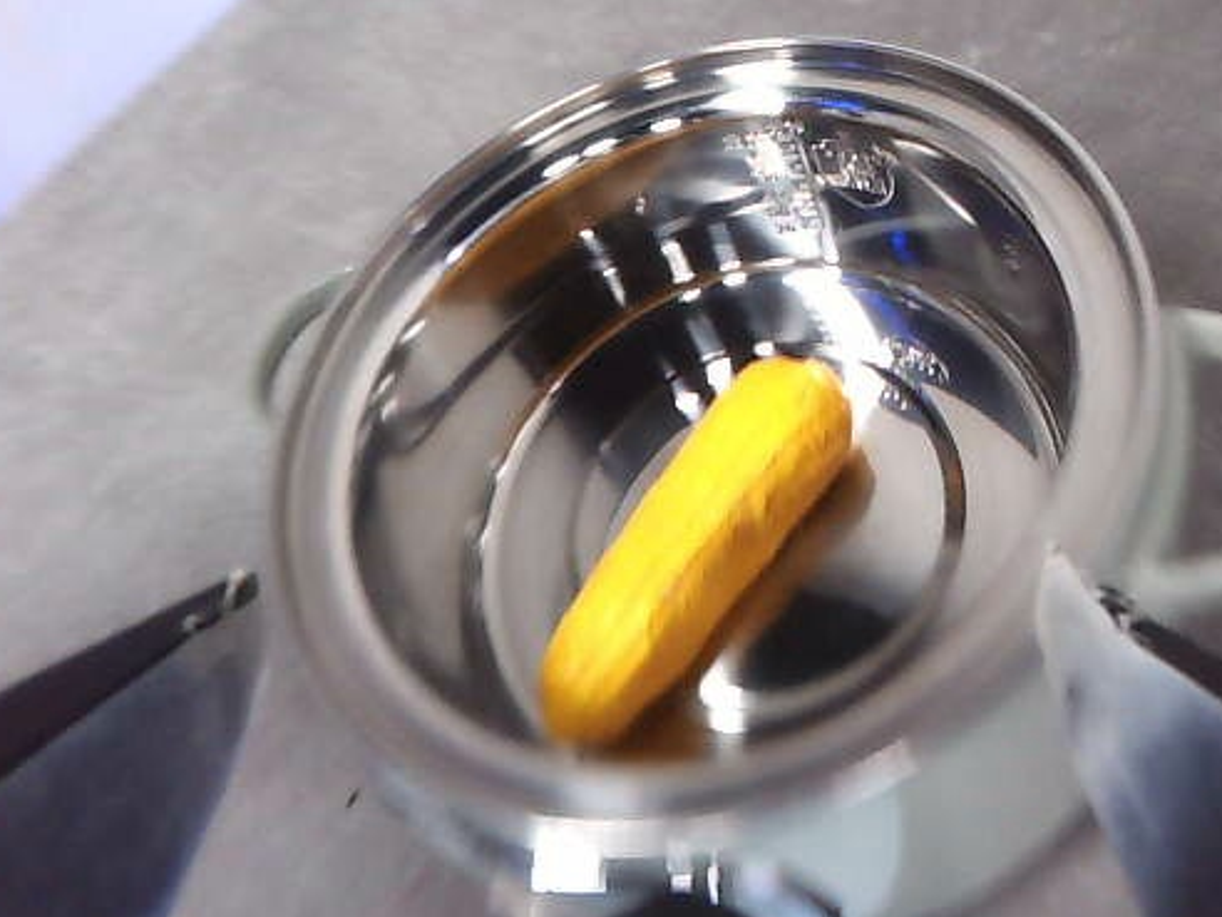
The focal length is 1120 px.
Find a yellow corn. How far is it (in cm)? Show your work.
Location: (694, 540)
Endpoints: (633, 510), (747, 595)
Size in the image = sqrt((747 - 633)**2 + (595 - 510)**2) = 142 px
Physical size ~ 4.3 cm
Depth = focal length * physical size / size in the image = 1120 * 4.3 / 142 = 33.9 cm
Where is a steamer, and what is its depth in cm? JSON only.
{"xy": [709, 431], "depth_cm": 33.9}
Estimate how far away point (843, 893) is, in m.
0.262
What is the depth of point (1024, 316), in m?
0.315
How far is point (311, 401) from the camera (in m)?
0.336
